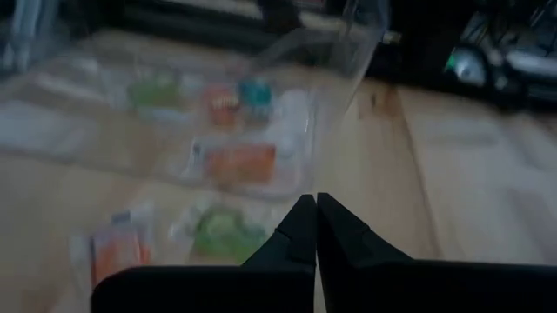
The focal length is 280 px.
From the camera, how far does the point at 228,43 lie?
31.3 cm

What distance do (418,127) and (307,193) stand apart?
0.14 meters

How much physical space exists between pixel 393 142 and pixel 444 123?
0.228 ft

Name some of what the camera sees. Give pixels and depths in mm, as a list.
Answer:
- green candy (221, 235): 152 mm

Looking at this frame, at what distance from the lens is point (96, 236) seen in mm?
140

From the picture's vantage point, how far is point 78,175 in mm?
170

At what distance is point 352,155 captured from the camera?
0.709 feet

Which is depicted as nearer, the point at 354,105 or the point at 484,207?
the point at 484,207

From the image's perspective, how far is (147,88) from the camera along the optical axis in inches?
9.62

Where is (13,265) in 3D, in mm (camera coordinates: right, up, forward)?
(-123, -50, 129)

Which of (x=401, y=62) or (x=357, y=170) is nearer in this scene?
(x=357, y=170)

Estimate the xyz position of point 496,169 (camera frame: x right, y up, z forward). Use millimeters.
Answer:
(173, -10, 225)

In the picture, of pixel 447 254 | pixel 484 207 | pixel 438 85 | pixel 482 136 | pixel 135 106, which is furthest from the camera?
pixel 438 85

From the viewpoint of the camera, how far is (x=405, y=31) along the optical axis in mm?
305

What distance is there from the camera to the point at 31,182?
6.41 inches

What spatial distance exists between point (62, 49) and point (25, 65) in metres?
0.04

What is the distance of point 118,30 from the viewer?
0.32 metres

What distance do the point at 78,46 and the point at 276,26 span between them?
20.1 centimetres
